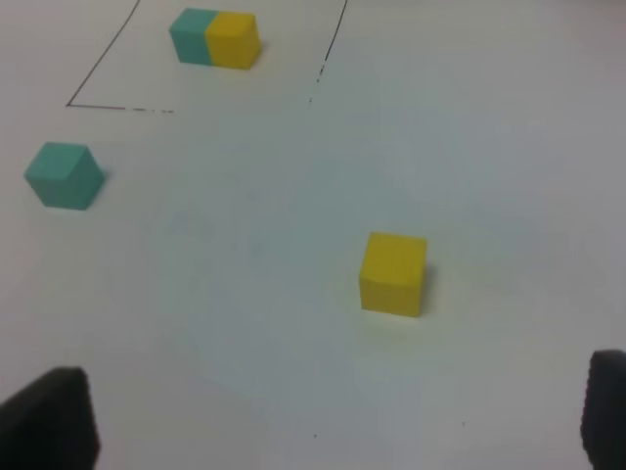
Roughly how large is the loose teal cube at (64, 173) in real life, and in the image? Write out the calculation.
Real size: about 5.3 cm
Opposite edges: (61, 207), (67, 143)
Size in the image = sqrt((67 - 61)^2 + (207 - 143)^2) = 64 px
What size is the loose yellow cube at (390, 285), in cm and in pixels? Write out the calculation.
Real size: about 5.4 cm
Opposite edges: (387, 313), (398, 234)
Size in the image = sqrt((398 - 387)^2 + (313 - 234)^2) = 80 px
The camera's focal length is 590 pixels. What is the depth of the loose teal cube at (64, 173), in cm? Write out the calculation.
Depth = focal length * real size / size in the image = 590 * 5.3 / 64 = 48.9 cm
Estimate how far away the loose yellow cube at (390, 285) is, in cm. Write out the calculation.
Depth = focal length * real size / size in the image = 590 * 5.4 / 80 = 39.8 cm
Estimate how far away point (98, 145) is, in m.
0.551
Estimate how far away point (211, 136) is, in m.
0.543
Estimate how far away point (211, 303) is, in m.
0.429
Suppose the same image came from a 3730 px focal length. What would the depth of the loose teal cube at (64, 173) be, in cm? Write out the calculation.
Depth = focal length * real size / size in the image = 3730 * 5.3 / 64 = 308.9 cm
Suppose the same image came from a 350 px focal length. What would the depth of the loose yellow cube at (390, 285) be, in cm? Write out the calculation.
Depth = focal length * real size / size in the image = 350 * 5.4 / 80 = 23.6 cm
